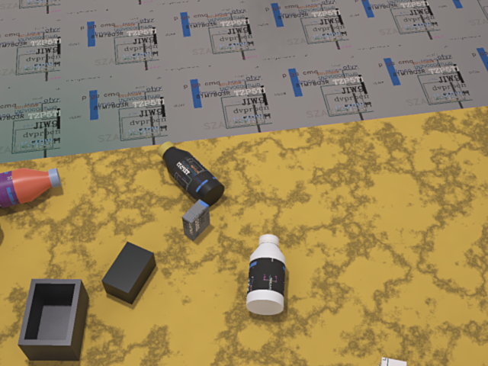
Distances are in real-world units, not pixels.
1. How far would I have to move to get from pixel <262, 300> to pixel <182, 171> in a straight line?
10in
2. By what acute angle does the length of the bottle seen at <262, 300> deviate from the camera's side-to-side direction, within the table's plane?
86 degrees
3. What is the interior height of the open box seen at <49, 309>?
2in
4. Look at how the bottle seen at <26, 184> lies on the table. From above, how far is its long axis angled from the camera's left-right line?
17 degrees
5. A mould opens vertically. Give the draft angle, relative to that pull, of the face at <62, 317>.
90 degrees
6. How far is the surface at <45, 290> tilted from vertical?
0 degrees
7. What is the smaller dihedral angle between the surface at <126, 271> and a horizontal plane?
0 degrees
